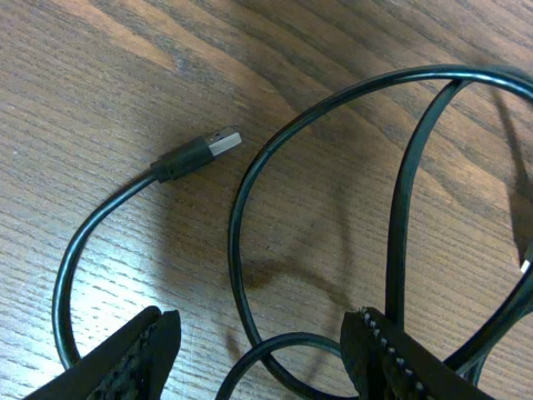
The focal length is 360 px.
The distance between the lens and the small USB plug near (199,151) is 14.1 cm.
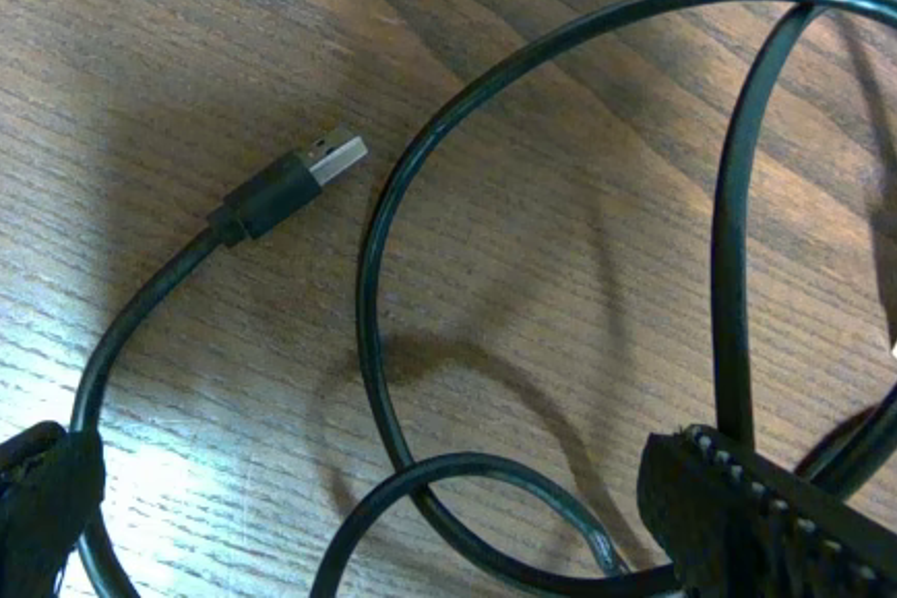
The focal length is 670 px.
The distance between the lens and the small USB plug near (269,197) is 14.2 cm.
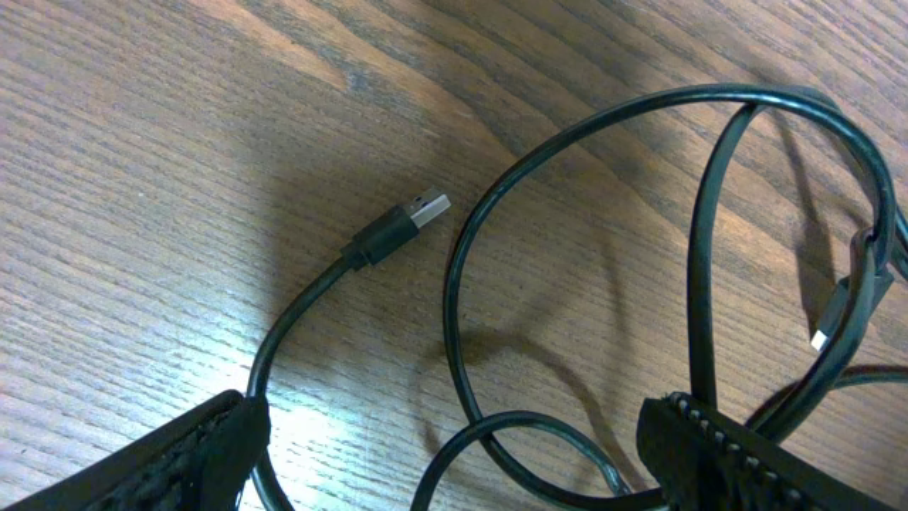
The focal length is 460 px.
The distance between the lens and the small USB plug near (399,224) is 14.4 cm.
